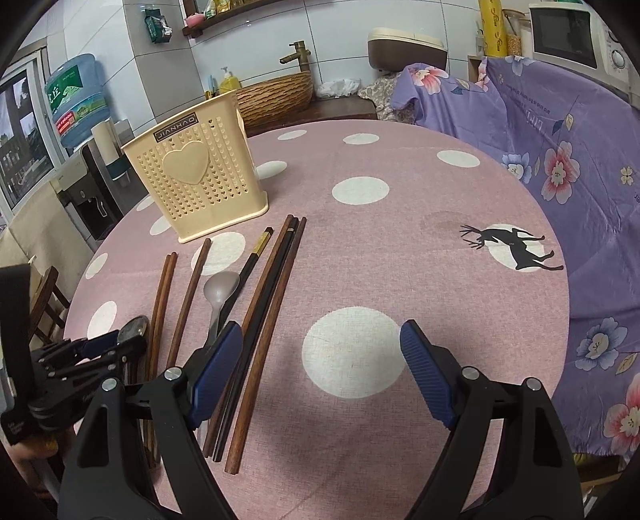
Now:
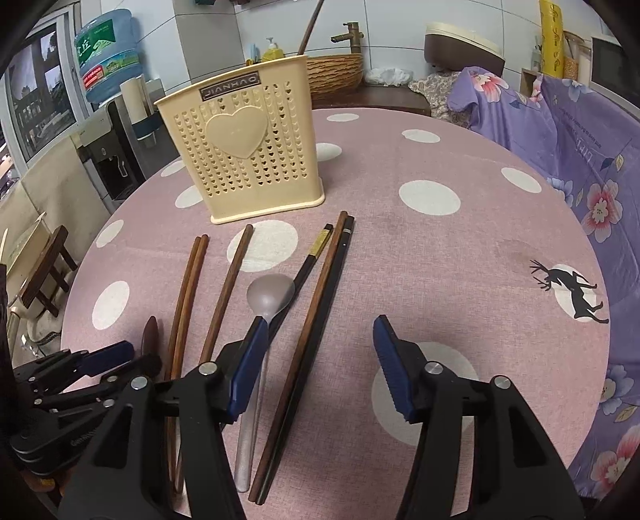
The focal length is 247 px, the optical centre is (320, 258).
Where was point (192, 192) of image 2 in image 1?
[163, 220]
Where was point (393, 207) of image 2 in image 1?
[325, 204]
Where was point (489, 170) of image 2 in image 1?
[424, 156]
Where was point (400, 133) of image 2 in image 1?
[341, 139]
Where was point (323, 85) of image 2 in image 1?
[274, 107]
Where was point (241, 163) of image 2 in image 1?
[194, 188]
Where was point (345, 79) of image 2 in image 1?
[294, 97]
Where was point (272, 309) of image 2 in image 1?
[223, 298]
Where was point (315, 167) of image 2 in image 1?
[254, 182]
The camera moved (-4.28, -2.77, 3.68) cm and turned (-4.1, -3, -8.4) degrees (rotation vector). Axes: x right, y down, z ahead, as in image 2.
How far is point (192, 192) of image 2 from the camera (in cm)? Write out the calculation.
Same point in image 1: (163, 220)
Lens distortion: too large to triangulate
Depth ≈ 33.1 cm
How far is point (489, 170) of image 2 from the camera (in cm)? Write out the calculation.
Same point in image 1: (424, 156)
Lens distortion: too large to triangulate
Depth ≈ 27.9 cm
